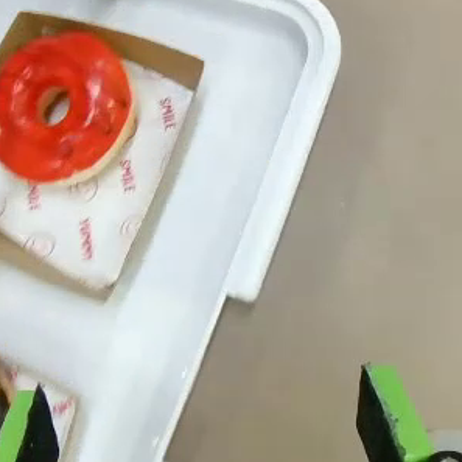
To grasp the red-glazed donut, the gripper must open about 90 millimetres.
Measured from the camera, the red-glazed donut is 307 millimetres away.
